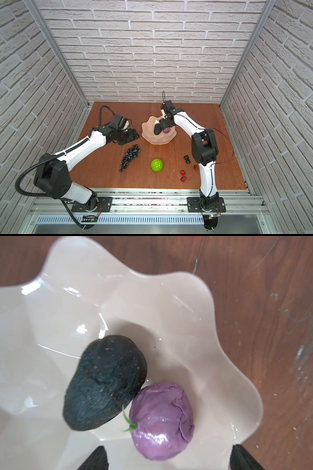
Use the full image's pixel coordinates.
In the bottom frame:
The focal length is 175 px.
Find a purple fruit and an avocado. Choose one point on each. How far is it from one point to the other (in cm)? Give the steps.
Purple fruit: pixel (161, 420), depth ≈ 13.1 cm
Avocado: pixel (104, 383), depth ≈ 13.4 cm
Offset in the image plane ≈ 5.1 cm
Depth offset = 13.4 - 13.1 = 0.3 cm
Total distance = √(offset in the image plane² + depth offset²) = √(5.1² + 0.3²) = 5.1 cm
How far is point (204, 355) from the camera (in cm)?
14.9
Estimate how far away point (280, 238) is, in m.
0.202
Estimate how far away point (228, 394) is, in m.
0.140
